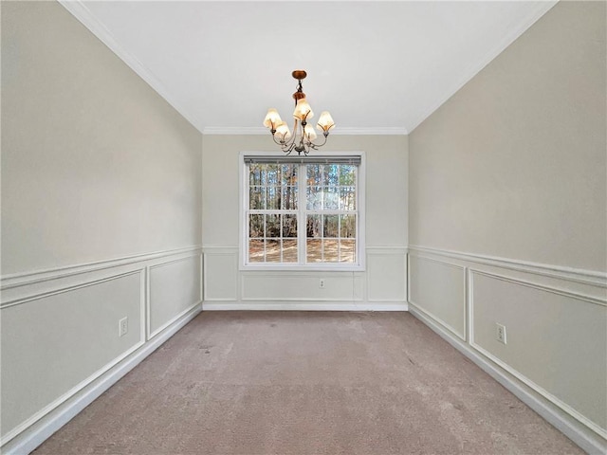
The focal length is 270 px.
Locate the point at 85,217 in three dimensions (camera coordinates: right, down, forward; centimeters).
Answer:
(-139, -6, 175)

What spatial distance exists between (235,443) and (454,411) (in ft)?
4.30

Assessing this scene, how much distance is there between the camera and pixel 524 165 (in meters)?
1.79

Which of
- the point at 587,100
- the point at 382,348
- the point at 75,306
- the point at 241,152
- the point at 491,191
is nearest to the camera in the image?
the point at 587,100

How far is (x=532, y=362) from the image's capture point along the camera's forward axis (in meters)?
1.74

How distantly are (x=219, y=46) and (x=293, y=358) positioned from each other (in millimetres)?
2547

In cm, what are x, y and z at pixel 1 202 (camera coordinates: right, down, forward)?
(-141, -12, 128)

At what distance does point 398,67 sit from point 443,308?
2322mm

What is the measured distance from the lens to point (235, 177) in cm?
372

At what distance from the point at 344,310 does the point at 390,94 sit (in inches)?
105

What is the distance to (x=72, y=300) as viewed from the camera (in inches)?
65.8

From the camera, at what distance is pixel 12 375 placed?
133 centimetres

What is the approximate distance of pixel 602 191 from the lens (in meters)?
1.33

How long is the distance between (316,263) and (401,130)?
2.14 m

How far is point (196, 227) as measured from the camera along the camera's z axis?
3.56 meters

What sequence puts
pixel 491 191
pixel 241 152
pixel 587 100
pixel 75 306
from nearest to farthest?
pixel 587 100 → pixel 75 306 → pixel 491 191 → pixel 241 152

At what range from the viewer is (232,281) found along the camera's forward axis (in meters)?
3.73

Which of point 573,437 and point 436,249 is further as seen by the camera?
point 436,249

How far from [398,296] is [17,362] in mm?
3621

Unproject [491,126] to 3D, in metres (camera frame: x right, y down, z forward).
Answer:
(1.43, -0.77, 2.09)

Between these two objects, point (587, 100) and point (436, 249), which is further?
point (436, 249)

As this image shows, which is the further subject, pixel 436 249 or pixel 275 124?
pixel 436 249

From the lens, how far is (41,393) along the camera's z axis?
1465 millimetres
